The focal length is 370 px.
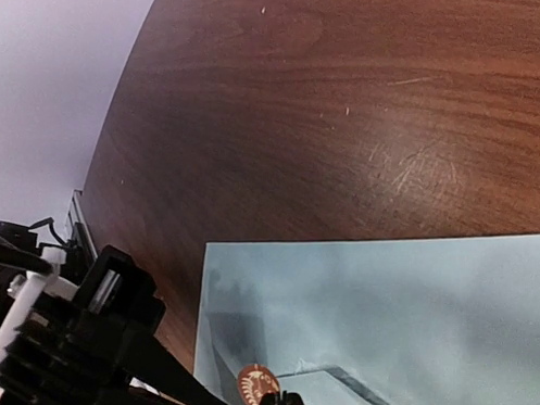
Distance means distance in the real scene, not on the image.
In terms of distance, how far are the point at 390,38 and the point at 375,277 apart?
0.351ft

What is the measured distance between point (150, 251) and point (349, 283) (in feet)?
0.66

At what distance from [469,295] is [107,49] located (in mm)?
596

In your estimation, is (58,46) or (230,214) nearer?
(230,214)

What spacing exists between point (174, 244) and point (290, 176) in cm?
12.1

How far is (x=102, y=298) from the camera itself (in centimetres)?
14.7

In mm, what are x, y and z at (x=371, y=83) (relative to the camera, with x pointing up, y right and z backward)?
(54, 45, -157)

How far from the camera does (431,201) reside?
125 mm

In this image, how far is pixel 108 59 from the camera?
0.53 m

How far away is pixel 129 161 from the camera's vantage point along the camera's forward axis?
382 mm

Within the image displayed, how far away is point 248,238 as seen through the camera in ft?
0.65

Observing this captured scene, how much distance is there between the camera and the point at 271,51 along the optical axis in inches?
8.75

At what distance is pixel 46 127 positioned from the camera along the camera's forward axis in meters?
0.53

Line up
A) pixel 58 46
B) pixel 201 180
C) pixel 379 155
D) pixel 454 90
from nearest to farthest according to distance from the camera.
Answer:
pixel 454 90
pixel 379 155
pixel 201 180
pixel 58 46

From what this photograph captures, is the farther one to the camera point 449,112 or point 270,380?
point 449,112

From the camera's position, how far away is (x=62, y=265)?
407mm

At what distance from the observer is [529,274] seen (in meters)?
0.09

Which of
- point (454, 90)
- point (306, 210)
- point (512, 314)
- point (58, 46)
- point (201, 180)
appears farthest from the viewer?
point (58, 46)

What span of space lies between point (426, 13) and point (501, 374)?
0.15m

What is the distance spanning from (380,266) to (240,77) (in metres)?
0.17

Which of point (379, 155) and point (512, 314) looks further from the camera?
point (379, 155)

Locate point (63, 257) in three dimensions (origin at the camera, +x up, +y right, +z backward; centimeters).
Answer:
(-6.7, -25.7, -40.5)

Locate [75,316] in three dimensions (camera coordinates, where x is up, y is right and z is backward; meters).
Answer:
(-0.048, -0.083, -0.136)
